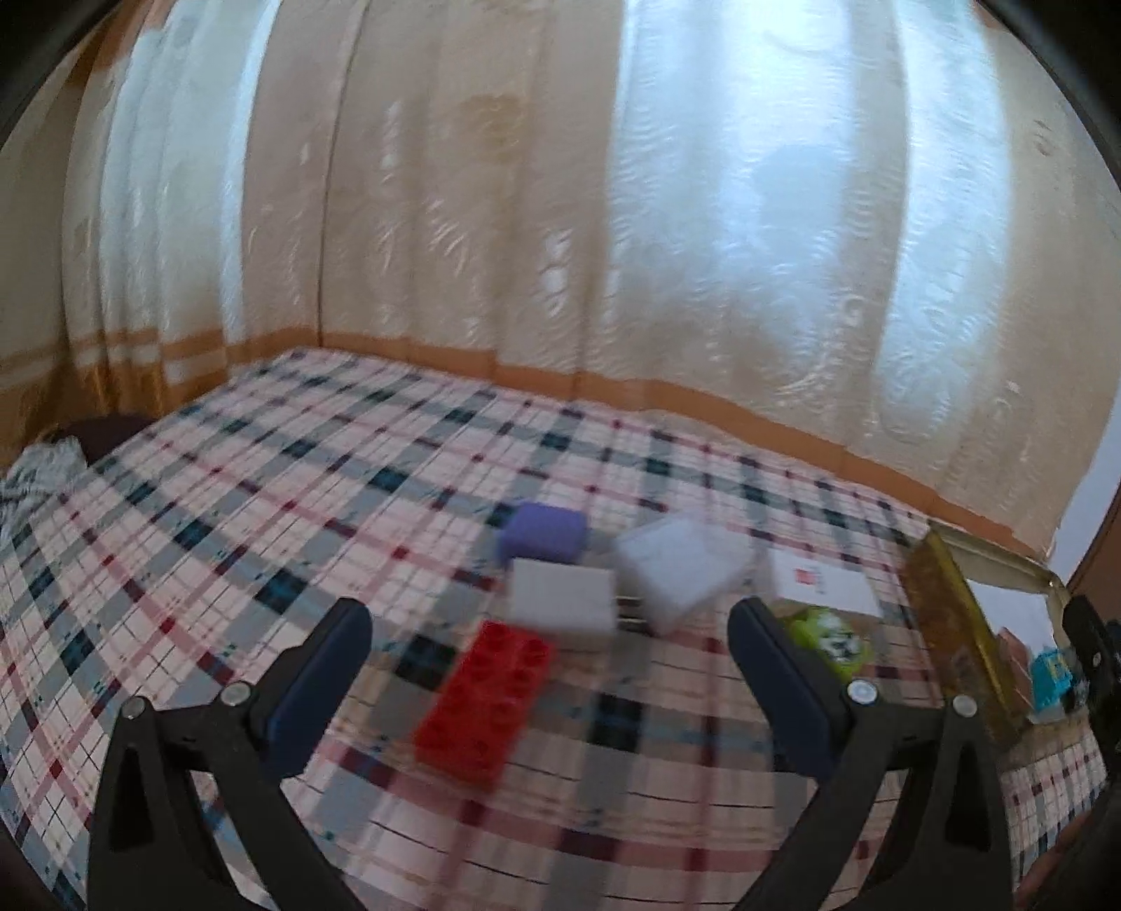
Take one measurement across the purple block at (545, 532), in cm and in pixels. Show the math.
Real span ~ 4.8 cm
Endpoints: (498, 536), (590, 530)
Apparent span = sqrt((590 - 498)**2 + (536 - 530)**2) = 92 px
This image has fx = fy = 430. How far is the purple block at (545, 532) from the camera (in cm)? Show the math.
Distance from the camera = focal length * real span / apparent span = 430 * 4.8 / 92 = 22.4 cm
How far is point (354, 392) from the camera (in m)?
0.37
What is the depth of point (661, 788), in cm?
12.9
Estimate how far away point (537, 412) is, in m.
0.38
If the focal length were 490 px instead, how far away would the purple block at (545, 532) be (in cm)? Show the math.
Distance from the camera = focal length * real span / apparent span = 490 * 4.8 / 92 = 25.6 cm
